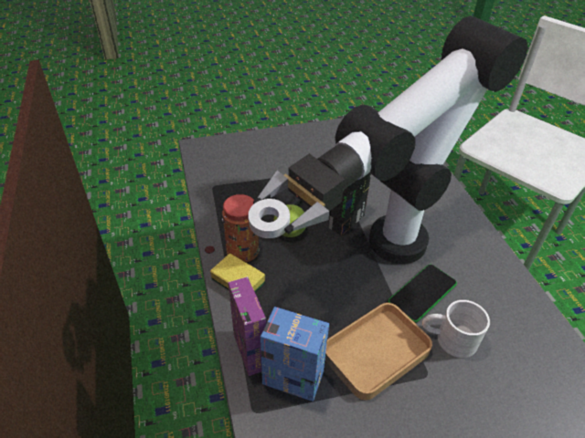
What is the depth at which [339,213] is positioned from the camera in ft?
3.683

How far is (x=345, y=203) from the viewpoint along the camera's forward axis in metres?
1.092

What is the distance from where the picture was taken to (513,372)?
92.3cm

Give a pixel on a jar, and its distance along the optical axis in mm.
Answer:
(239, 228), 1017 mm

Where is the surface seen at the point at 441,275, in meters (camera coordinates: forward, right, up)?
(1.073, 0.317, -0.119)

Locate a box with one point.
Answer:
(247, 323)

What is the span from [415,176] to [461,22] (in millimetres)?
282

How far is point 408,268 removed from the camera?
3.595ft

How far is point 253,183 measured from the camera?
1287 millimetres

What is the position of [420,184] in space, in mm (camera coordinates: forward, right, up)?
(946, 240, 64)

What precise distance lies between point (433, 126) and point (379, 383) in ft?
1.566

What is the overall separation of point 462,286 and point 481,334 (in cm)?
18.1

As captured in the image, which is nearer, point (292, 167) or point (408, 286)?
point (292, 167)

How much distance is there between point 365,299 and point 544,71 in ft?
4.718

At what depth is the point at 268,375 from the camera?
0.866 meters

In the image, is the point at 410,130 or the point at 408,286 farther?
the point at 408,286

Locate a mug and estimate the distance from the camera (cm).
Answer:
(465,321), 97.8 cm

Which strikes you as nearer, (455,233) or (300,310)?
(300,310)

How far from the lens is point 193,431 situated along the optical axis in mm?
1595

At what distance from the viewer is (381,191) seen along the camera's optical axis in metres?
1.278
